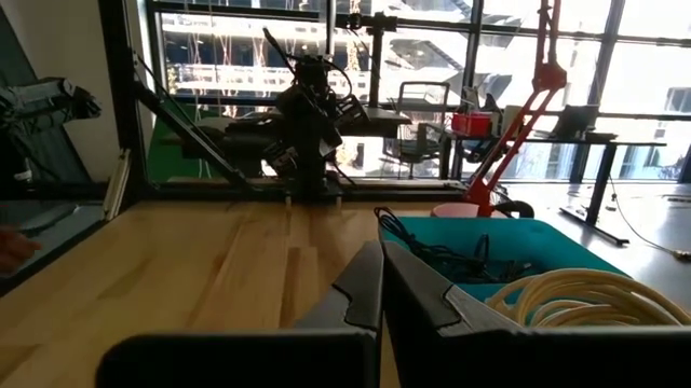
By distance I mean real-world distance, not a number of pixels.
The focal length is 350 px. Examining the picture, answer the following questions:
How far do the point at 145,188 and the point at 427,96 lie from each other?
10.153ft

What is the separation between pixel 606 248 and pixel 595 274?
118.28 inches

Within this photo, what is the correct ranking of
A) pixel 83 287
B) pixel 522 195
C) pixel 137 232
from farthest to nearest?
pixel 522 195
pixel 137 232
pixel 83 287

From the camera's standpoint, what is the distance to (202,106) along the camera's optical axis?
3.421 metres

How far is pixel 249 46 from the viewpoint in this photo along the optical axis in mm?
3315

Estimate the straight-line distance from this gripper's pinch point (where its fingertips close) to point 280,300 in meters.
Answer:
0.345

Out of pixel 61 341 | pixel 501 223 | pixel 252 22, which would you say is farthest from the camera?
pixel 252 22

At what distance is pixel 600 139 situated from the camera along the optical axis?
2.576 metres

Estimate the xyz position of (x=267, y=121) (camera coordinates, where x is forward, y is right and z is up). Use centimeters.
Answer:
(123.2, -30.1, 25.8)

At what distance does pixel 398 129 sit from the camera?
1192mm

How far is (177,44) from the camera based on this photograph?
10.657 feet

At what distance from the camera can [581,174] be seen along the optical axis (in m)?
3.830

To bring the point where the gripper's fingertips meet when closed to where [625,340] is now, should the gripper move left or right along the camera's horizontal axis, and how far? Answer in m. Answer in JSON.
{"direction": "right", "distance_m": 0.017}

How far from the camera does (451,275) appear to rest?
469mm

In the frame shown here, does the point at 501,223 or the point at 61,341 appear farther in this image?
the point at 501,223

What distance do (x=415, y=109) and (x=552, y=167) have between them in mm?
1717

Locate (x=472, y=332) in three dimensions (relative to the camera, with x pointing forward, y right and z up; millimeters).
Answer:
(56, 19, -22)

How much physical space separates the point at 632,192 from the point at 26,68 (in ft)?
18.799

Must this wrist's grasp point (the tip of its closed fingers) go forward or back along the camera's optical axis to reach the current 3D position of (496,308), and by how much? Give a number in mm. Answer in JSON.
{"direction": "forward", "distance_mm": 186}

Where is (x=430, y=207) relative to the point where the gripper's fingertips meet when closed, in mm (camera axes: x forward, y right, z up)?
(669, 161, -10)

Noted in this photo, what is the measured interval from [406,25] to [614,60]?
230.6 cm

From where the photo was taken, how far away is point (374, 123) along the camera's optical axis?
113.0 centimetres

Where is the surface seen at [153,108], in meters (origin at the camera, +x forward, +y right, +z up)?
(0.680, -0.389, 0.169)

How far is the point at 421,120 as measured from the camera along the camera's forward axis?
3481 millimetres

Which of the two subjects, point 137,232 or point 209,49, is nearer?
point 137,232

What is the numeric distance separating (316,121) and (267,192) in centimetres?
25.4

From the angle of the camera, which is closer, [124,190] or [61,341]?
[61,341]
